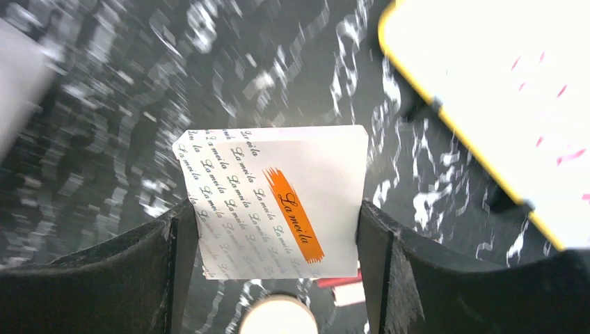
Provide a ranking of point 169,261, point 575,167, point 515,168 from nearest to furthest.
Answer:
point 169,261, point 575,167, point 515,168

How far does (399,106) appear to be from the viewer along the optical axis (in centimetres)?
33.9

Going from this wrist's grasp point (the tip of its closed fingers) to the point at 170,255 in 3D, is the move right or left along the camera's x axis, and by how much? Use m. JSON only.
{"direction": "left", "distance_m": 0.034}

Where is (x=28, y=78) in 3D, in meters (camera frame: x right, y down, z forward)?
(-0.271, -0.092, 0.302)

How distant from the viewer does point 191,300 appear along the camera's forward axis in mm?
346

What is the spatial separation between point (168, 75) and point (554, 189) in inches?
16.37

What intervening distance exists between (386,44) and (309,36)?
0.08 m

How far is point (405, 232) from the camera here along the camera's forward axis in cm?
9.9

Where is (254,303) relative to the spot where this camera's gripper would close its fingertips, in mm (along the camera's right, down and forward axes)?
(-40, 137, 200)

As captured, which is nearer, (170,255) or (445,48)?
(170,255)

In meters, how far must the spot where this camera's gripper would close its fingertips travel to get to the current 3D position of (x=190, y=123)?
0.22

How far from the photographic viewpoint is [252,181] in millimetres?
125

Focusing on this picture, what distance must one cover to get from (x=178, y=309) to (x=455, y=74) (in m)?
0.30

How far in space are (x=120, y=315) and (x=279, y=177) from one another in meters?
0.07

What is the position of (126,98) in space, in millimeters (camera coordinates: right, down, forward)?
(-184, -78, 325)

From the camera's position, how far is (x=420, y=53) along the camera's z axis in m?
0.29

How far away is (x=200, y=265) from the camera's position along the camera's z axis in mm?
348

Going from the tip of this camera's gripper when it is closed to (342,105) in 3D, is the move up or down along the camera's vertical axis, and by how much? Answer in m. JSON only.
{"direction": "up", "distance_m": 0.090}

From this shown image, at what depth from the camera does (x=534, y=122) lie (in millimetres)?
273

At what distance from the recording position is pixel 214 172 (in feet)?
0.41

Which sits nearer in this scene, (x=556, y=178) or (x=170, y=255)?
(x=170, y=255)

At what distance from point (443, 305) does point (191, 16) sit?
1.160ft

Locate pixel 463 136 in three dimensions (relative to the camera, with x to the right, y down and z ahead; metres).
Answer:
(0.178, -0.035, 0.318)

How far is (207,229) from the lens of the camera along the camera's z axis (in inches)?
5.42

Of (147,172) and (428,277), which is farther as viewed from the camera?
(147,172)

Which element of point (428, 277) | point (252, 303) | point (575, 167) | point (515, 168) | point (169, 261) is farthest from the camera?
point (252, 303)

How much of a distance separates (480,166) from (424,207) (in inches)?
3.18
